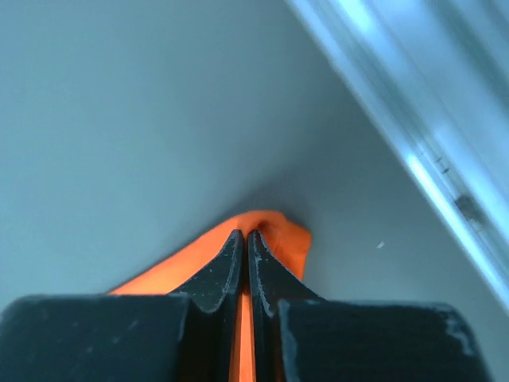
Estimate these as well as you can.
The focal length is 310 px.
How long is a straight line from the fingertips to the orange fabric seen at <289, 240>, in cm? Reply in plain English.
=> The separation between the fingertips and the orange fabric seen at <289, 240> measures 2.4cm.
